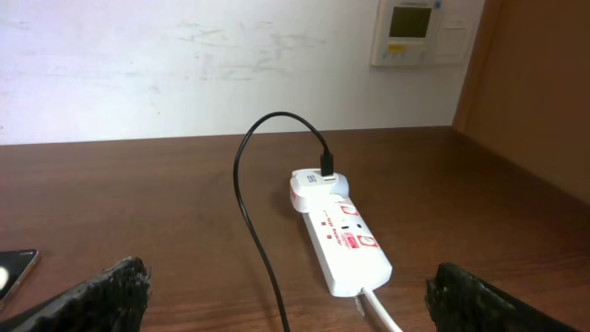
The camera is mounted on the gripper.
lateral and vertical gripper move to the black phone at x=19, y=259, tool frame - left 28.5 centimeters; down 14.7 centimeters
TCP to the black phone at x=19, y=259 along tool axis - 16.7 centimeters
